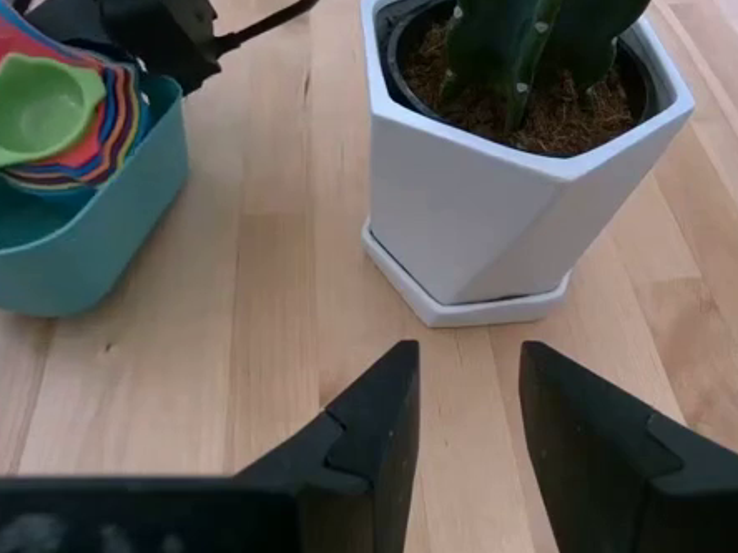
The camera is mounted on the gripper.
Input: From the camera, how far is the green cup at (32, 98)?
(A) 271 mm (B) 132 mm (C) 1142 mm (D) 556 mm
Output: A
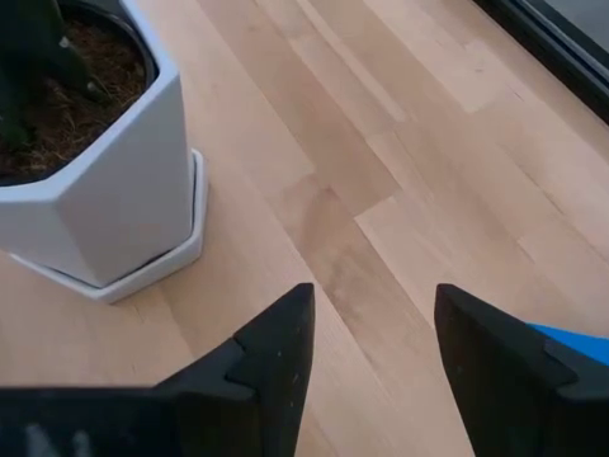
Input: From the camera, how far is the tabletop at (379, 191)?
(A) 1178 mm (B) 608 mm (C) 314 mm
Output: C
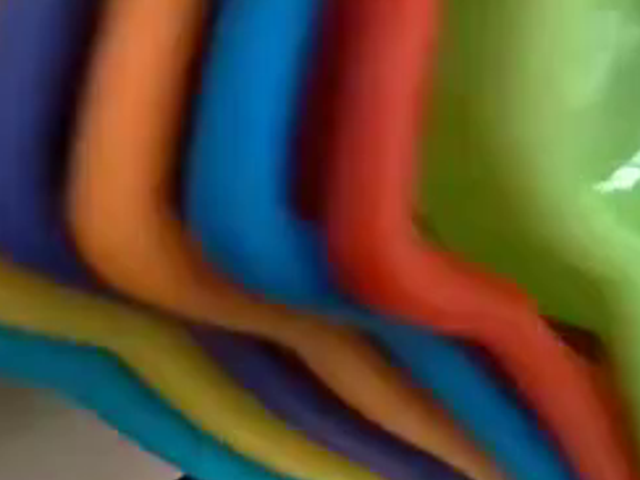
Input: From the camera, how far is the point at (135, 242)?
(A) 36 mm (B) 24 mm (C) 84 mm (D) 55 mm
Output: D
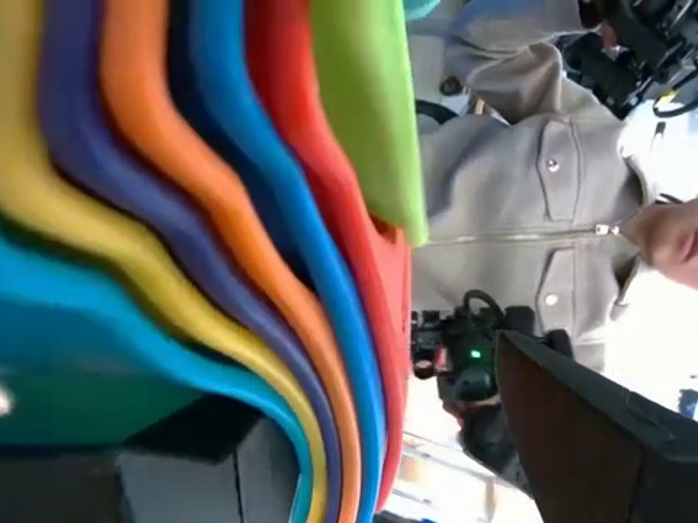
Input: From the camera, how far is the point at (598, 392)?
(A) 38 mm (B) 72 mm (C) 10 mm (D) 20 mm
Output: B
